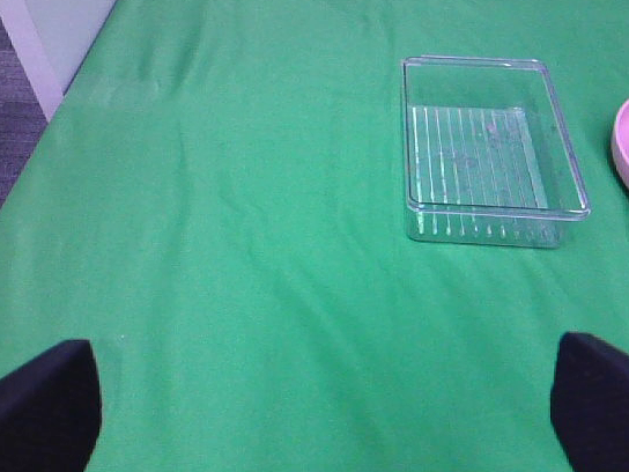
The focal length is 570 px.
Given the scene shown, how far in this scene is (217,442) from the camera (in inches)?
14.14

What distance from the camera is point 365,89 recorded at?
1.901 feet

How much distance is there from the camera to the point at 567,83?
587 mm

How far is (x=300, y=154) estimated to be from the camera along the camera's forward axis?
0.520 metres

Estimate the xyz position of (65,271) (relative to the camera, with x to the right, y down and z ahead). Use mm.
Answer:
(-187, 26, 437)

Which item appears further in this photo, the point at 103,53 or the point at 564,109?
the point at 103,53

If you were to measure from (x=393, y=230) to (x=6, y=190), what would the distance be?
1.353 m

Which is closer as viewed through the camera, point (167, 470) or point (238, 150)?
point (167, 470)

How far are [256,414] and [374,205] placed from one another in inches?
7.85

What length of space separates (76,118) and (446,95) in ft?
1.171

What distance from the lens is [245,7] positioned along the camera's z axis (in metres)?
0.676

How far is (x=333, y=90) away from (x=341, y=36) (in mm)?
99

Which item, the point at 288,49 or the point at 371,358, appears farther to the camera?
the point at 288,49

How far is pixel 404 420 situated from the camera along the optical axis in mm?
367

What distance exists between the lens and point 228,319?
0.412m

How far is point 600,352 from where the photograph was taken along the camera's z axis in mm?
106

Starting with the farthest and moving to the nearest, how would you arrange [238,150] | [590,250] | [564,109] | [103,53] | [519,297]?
[103,53], [564,109], [238,150], [590,250], [519,297]

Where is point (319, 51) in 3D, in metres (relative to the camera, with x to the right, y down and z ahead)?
(0.006, -0.202, 0.622)

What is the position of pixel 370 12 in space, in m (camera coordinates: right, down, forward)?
(0.066, -0.264, 0.671)

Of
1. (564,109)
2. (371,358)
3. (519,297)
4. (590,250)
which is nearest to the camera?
(371,358)

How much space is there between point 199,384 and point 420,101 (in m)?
0.348

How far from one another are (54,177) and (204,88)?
0.169 meters

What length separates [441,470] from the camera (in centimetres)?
34.9
